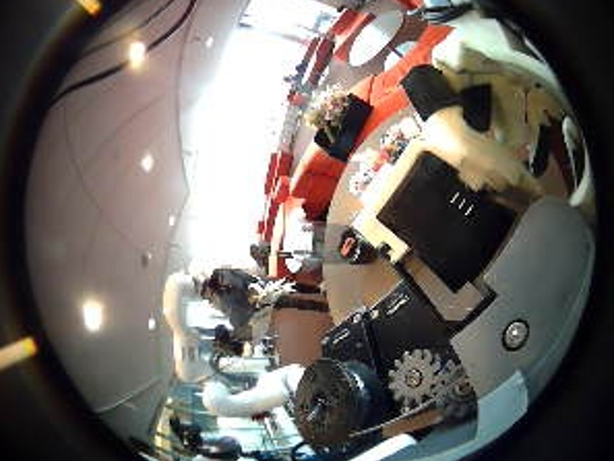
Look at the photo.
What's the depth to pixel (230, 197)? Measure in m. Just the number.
4.307

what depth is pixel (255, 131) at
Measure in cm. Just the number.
399.0

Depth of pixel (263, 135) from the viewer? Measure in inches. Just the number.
163.3

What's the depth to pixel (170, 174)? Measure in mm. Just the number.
2381

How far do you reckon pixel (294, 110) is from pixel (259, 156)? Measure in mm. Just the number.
1924

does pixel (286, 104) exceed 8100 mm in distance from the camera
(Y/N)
N

